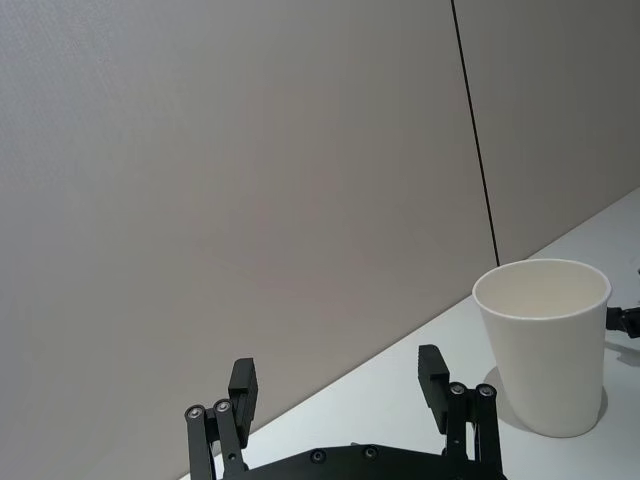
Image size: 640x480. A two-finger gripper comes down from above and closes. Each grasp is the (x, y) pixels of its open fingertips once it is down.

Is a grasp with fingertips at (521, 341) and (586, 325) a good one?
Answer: No

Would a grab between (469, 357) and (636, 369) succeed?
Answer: No

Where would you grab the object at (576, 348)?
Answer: [[475, 306], [609, 303]]

